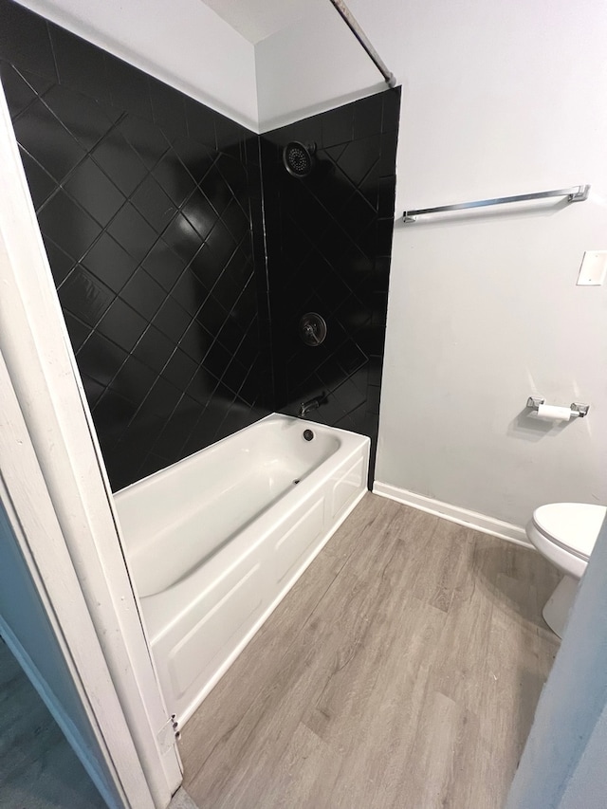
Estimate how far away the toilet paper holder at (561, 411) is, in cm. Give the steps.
Opposite edges: (525, 405), (587, 414)
Actual size ≈ 27.2 cm
Apparent size = √((587 - 525)² + (414 - 405)²) = 63 px
Focal length ≈ 310 px
Distance = focal length · actual size / apparent size = 310 · 27.2 / 63 = 133.8 cm
